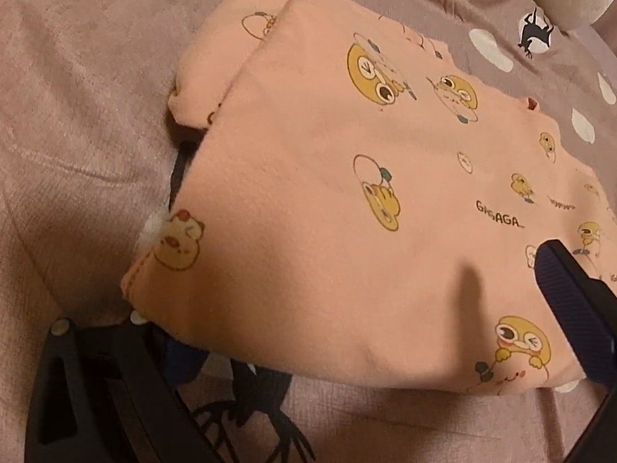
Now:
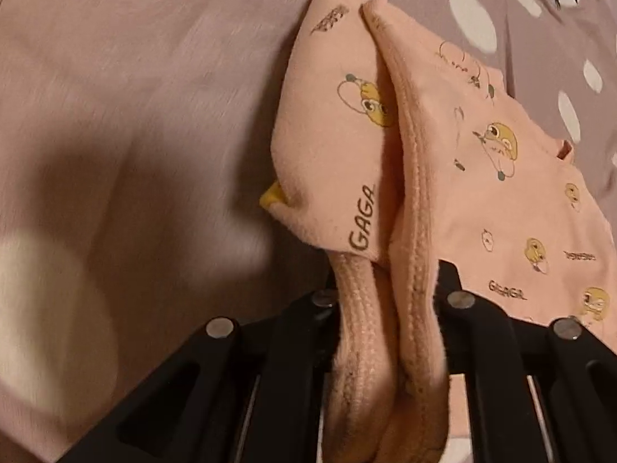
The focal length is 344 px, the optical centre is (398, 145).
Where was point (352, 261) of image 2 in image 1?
moved
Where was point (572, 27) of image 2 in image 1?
[549, 75]
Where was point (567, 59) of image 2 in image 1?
[552, 113]
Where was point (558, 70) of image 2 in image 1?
hidden
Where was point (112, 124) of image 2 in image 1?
out of view
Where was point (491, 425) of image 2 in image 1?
on the gripper
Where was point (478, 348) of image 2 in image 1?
on the gripper
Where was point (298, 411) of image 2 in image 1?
on the gripper
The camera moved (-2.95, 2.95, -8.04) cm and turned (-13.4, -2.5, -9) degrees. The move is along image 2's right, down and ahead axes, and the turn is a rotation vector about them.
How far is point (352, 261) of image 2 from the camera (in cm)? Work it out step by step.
In image 1: it moved, so can't triangulate
Depth ≈ 9.4 cm
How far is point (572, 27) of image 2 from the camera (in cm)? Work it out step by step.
In image 1: (549, 75)
Lens distortion: too large to triangulate
Depth ≈ 51.5 cm
